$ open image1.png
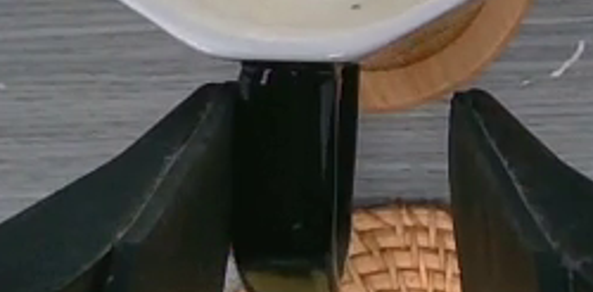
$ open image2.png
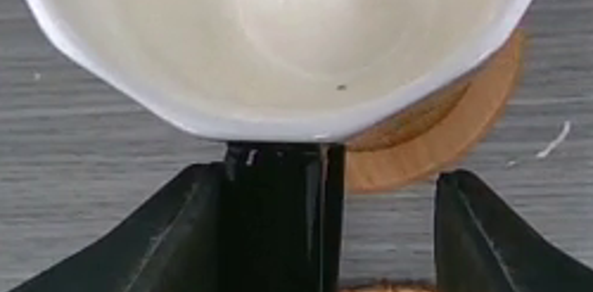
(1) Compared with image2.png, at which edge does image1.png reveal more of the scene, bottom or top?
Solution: bottom
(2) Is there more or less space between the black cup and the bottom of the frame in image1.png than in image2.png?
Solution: more
